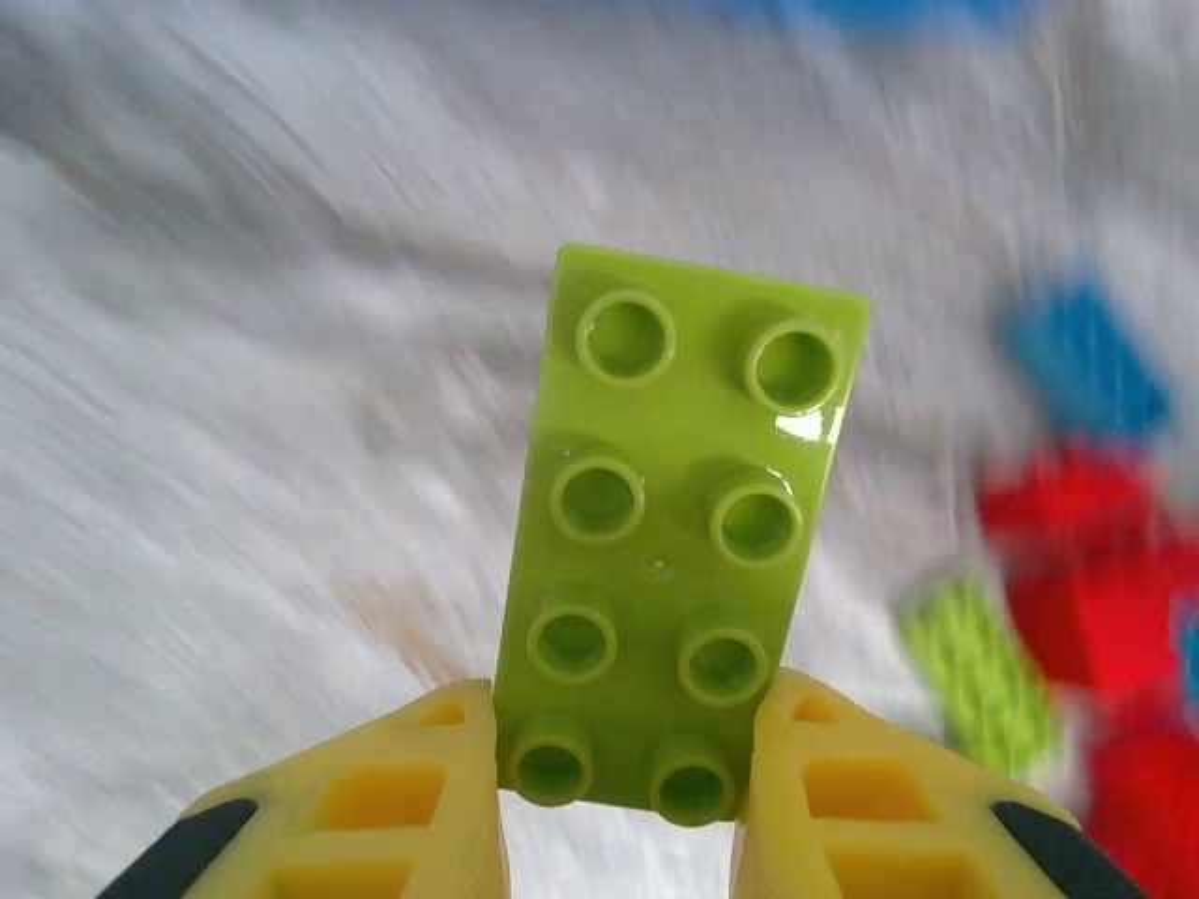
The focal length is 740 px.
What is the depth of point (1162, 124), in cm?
30.9
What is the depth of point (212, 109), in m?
0.232
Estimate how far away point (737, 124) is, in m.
0.269
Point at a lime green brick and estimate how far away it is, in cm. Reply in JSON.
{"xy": [694, 397], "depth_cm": 7.5}
